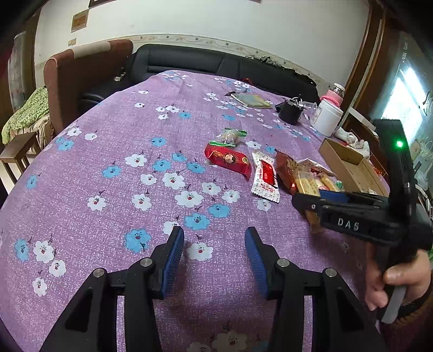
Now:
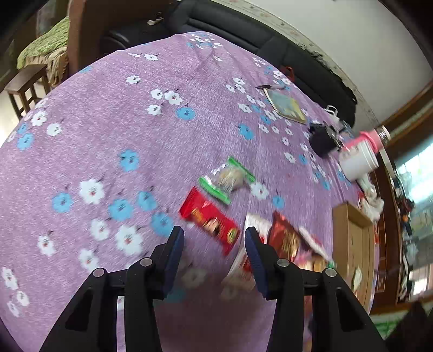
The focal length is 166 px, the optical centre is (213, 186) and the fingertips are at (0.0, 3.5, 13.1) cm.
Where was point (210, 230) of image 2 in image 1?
[229, 159]
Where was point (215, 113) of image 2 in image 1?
[204, 112]
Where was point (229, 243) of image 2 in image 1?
[246, 164]
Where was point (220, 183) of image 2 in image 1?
[225, 140]
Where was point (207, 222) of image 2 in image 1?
[225, 155]
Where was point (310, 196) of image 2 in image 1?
[294, 144]
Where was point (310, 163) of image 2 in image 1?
[285, 128]
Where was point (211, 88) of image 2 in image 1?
[194, 101]
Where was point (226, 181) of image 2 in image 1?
[228, 138]
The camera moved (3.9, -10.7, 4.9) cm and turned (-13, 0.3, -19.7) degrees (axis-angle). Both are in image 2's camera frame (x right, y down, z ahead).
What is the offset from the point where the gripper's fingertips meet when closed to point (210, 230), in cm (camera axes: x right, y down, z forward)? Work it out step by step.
In image 1: (229, 159)
Lens distortion: small
Corrected for the turn = (229, 159) rotated by (13, -0.3, 19.7) degrees = (244, 126)
Disparity in y = 126 − 230 = -104 px
Pixels from centre = 126 − 186 = -60 px
Depth = (focal length × move down − pixels from centre × move ahead) ÷ disparity = (166 × (-10.7) − (-60) × 4.9) ÷ (-104) = (-1776.2 − (-294)) ÷ (-104) = -1482.2 ÷ (-104) = 14.3 cm
Right of the camera = (x − centre x) × depth ÷ focal length = (210 − 213) × 14.3 ÷ 166 = -0.3 cm
Down from the camera = (y − centre y) × depth ÷ focal length = (230 − 186) × 14.3 ÷ 166 = 3.8 cm
Offset = (right, down, depth) − fingertips = (-0.3, 3.8, 14.3) − (0.0, 3.5, 13.1) = (-0.3, 0.3, 1.2) cm
Between the fingers? maybe
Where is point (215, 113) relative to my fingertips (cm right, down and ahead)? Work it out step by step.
In image 1: (204, 112)
Lens distortion: too large to triangulate
Depth ≈ 21.7 cm
Right of the camera ≈ 0.3 cm
Down from the camera ≈ -10.2 cm
Offset = (right, down, depth) − fingertips = (0.3, -10.2, 21.7) − (0.0, 3.5, 13.1) = (0.3, -13.7, 8.6) cm
Between the fingers? no
